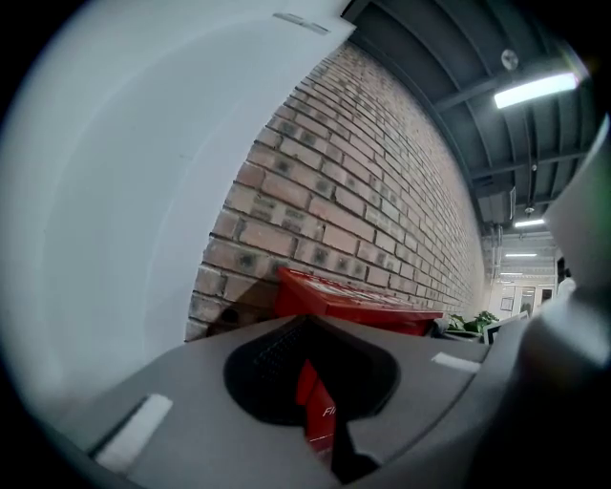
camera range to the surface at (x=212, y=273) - 25.4 cm
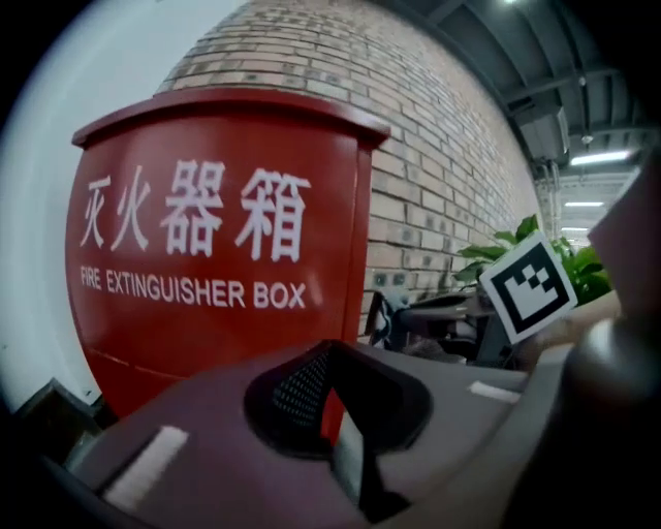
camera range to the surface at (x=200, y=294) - 9.2 cm
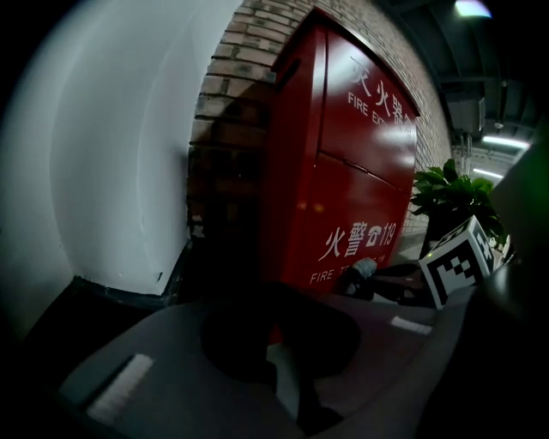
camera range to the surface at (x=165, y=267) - 15.7 cm
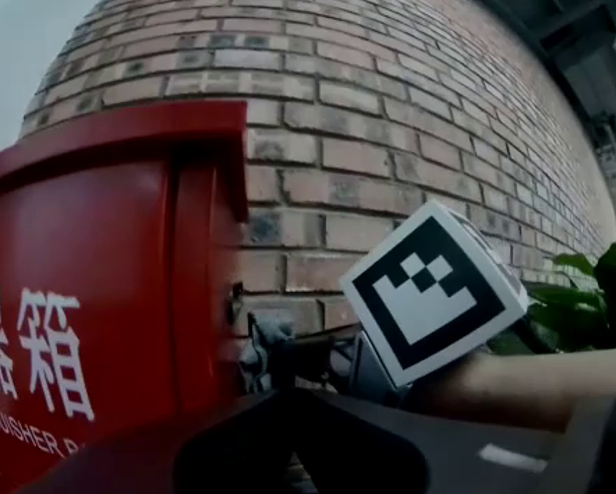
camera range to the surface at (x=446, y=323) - 7.5 cm
